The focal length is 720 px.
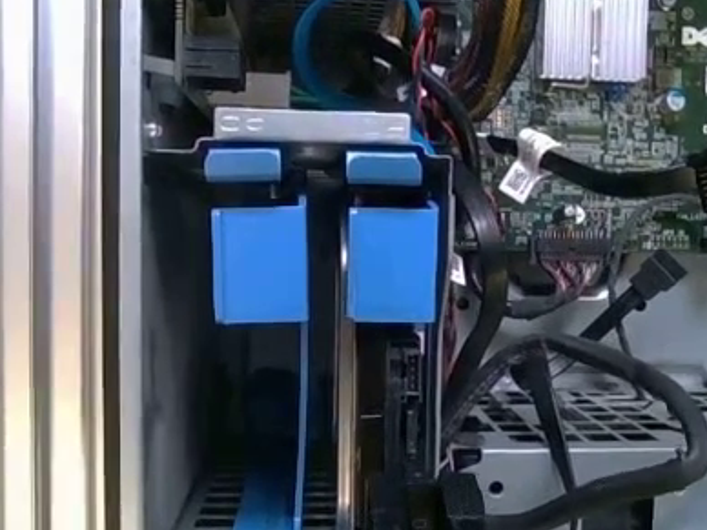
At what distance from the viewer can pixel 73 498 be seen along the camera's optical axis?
314 mm

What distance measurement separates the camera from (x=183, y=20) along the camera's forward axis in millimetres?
170

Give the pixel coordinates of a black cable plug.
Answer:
(458, 505)

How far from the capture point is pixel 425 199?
167 mm

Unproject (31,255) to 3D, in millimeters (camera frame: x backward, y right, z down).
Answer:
(-310, -138, -4)

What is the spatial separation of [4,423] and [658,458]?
26.3cm

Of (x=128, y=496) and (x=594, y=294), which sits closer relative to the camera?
(x=128, y=496)

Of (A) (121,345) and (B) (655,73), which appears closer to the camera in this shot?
(A) (121,345)

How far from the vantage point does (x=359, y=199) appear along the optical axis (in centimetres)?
16.5

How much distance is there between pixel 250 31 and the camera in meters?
0.226

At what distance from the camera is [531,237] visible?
30.0 cm

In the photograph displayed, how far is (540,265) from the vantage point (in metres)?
0.302

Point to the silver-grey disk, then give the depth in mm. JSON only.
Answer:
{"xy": [347, 381], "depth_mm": 172}

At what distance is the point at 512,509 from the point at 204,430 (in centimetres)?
11.4

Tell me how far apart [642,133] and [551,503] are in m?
0.164

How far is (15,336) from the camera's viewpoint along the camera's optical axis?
31.0 centimetres

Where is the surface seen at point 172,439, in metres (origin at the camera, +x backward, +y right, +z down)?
(-0.205, -0.052, 0.050)

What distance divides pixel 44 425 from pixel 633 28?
0.986 feet

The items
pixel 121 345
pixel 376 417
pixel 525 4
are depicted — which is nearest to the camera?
pixel 121 345
